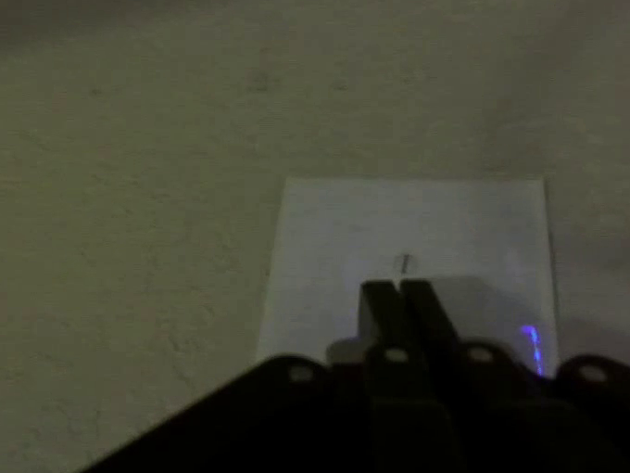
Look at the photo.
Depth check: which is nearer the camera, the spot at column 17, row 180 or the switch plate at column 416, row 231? The switch plate at column 416, row 231 is nearer the lens.
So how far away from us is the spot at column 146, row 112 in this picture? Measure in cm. Close to 25 centimetres.
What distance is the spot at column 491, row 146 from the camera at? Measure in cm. It's about 22 centimetres away.
